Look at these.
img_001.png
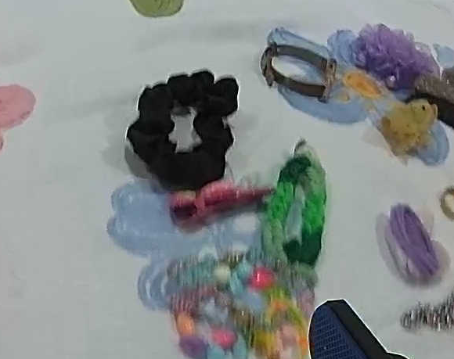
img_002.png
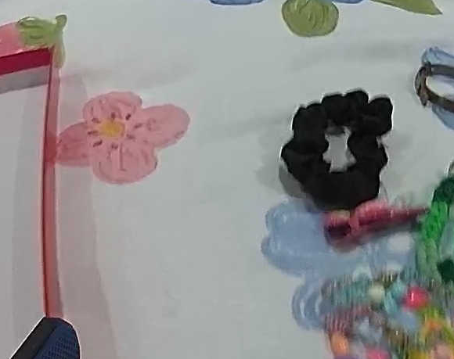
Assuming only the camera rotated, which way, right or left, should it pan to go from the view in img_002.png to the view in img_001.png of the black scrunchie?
Right
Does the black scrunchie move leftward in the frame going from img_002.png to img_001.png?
Yes
